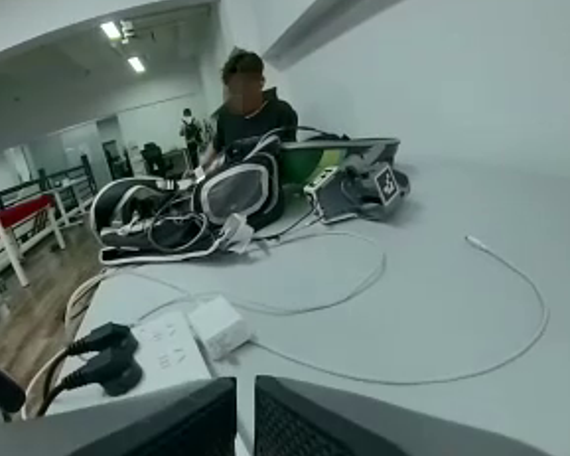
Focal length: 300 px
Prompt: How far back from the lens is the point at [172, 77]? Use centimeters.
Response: 449.8 centimeters

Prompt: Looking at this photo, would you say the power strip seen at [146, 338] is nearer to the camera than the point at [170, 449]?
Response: nope

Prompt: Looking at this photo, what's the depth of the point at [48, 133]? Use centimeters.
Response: 399.3 centimeters

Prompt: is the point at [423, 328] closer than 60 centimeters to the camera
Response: yep

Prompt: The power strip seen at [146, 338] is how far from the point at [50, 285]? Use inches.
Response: 114.8 inches

